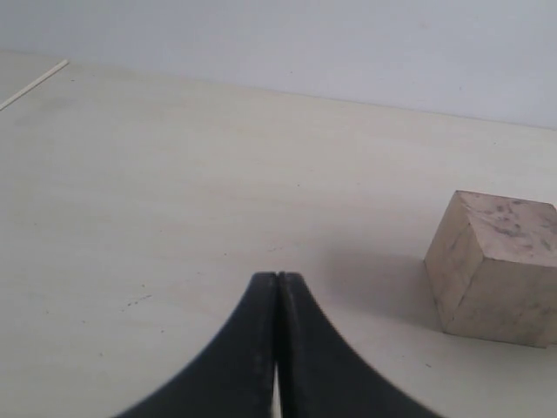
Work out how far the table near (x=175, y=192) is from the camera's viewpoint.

43.1 cm

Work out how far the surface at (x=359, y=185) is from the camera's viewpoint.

47.1 cm

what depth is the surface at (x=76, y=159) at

46.4 cm

